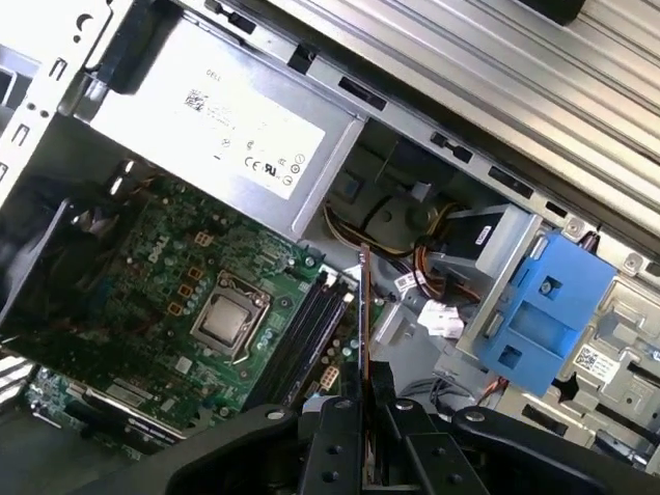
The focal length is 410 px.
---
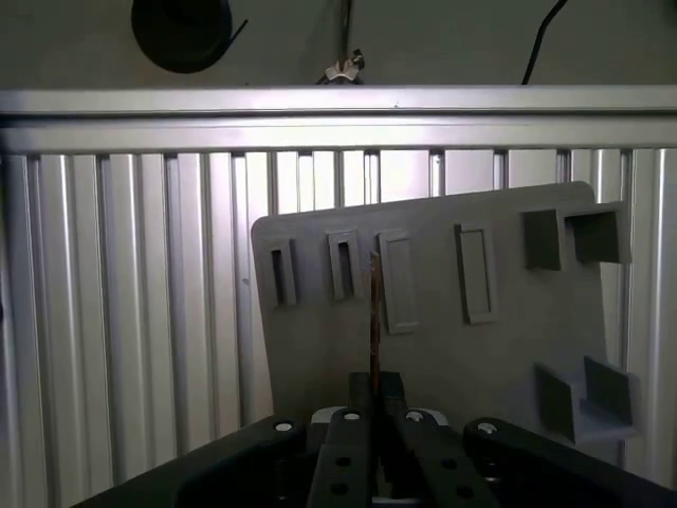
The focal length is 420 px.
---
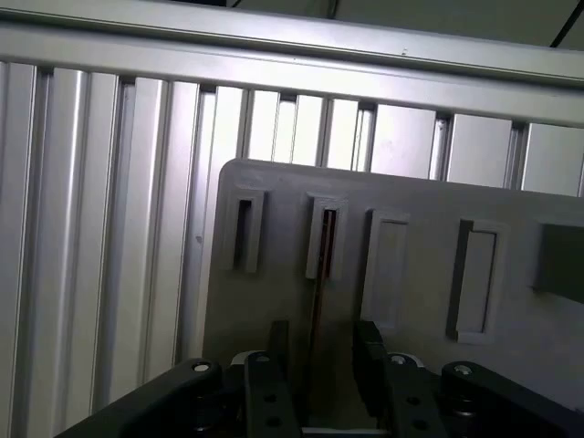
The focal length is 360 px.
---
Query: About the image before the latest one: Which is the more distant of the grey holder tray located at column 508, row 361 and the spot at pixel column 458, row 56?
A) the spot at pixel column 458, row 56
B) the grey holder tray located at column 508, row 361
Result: A
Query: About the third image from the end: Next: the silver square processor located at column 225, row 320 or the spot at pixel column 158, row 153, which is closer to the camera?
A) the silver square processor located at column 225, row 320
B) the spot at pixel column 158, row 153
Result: B
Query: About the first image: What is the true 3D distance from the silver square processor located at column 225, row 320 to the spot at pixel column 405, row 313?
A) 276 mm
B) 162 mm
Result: B
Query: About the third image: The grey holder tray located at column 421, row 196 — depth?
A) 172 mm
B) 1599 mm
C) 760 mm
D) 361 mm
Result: A
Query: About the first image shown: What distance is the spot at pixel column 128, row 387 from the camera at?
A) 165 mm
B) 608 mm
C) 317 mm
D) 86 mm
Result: C
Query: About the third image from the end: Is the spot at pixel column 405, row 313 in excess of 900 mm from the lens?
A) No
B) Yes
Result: A
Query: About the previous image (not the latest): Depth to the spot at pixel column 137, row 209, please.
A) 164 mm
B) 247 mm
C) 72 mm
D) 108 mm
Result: B
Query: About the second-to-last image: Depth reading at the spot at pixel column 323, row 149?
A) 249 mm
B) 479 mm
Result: A
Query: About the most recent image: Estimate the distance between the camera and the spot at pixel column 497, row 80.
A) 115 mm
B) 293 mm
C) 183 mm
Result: C
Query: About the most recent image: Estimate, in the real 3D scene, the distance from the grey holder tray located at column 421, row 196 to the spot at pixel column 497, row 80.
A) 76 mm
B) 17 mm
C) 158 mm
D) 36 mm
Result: A
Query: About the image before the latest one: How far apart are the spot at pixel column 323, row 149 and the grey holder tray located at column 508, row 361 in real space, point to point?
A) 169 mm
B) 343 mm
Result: A
